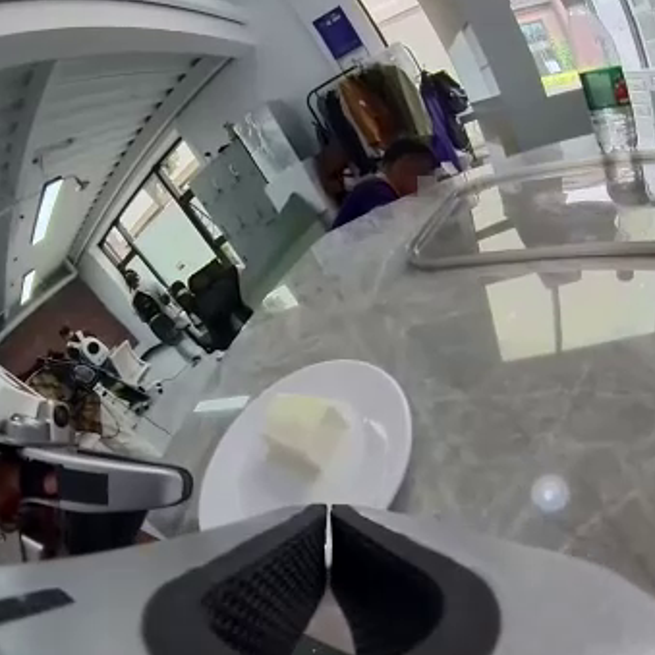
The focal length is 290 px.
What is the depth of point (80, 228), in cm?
399.9
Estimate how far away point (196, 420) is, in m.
0.300
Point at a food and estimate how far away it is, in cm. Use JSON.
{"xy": [306, 427], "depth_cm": 16.7}
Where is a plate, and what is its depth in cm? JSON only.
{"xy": [244, 485], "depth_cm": 18.0}
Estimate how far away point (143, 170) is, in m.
3.330
